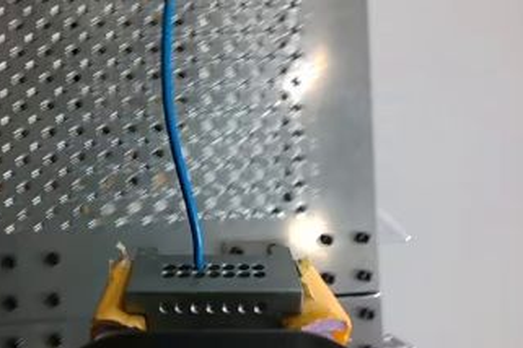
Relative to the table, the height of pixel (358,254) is 2 cm.
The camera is 39 cm above the table.
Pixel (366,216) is 2 cm above the table.
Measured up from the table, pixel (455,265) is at 0 cm.
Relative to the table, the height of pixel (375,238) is 2 cm.
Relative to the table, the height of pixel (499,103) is 0 cm.
